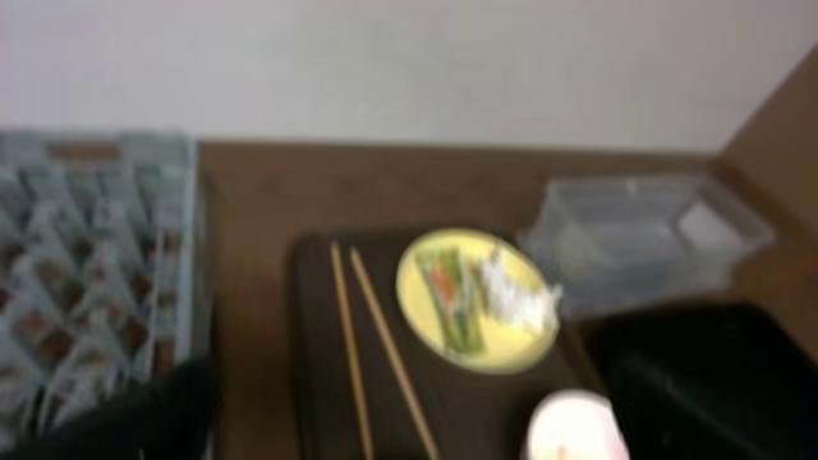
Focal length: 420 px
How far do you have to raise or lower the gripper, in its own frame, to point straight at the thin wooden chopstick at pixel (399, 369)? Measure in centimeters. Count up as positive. -22.5
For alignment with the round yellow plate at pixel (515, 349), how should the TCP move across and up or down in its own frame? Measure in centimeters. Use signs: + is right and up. (11.1, -23.7)
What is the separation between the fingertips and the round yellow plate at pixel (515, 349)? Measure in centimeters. 37.8
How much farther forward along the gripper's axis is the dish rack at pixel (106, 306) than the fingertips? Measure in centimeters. 22.7
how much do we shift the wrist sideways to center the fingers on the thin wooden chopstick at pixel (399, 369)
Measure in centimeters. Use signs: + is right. -1.2
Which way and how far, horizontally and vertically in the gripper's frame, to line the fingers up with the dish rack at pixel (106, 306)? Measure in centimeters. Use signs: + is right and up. (-27.1, -14.8)
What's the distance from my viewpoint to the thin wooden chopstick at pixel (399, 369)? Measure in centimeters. 40.2
